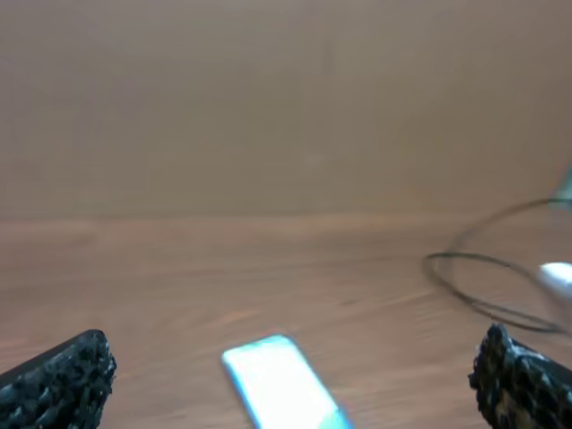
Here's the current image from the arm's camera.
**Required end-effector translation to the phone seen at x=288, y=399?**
left: 1.1 cm; down: 24.7 cm; forward: 18.2 cm

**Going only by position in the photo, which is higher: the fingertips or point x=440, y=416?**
the fingertips

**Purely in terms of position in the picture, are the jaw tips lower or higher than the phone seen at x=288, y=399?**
higher

